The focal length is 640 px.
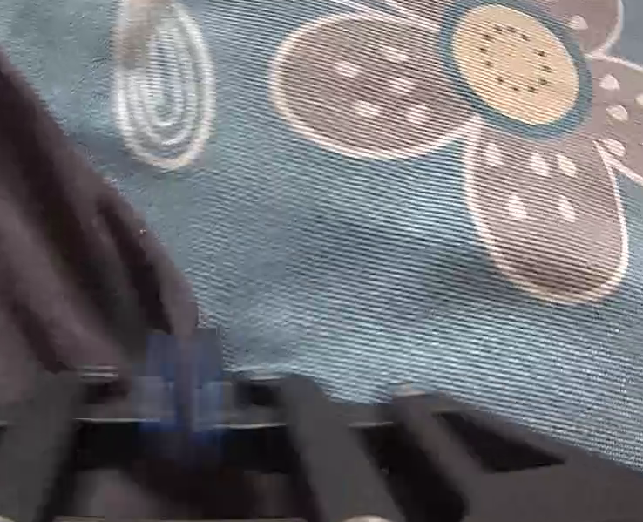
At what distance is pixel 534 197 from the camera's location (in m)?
0.19

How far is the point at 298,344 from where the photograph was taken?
17.1 cm

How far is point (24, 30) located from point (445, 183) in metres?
0.14

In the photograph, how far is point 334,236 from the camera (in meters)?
0.18

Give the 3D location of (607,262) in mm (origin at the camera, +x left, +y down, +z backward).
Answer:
(-91, 3, -190)

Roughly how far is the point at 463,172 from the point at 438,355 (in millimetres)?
55

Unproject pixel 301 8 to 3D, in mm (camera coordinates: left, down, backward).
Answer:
(4, -80, -197)

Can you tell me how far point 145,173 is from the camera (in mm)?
176

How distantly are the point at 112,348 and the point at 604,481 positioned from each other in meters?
0.11

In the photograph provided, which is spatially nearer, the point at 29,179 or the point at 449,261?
the point at 29,179

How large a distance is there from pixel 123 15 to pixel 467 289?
0.13 meters

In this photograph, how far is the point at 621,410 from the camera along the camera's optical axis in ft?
0.58

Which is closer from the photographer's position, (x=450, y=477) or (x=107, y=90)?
(x=450, y=477)

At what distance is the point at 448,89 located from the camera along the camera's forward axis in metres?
0.20

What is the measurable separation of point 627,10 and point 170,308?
20.2 cm

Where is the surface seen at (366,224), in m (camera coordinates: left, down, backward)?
(-0.013, -0.010, -0.183)

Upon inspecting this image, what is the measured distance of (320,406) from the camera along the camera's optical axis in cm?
9.2

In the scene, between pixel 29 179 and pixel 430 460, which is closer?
pixel 430 460

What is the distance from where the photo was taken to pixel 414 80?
7.77 inches

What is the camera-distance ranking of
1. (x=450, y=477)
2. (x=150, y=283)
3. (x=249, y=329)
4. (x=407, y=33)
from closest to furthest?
1. (x=450, y=477)
2. (x=150, y=283)
3. (x=249, y=329)
4. (x=407, y=33)

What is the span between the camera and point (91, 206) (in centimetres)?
14.5

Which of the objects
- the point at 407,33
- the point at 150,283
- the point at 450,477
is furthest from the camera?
the point at 407,33

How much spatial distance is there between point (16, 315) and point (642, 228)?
0.19 meters
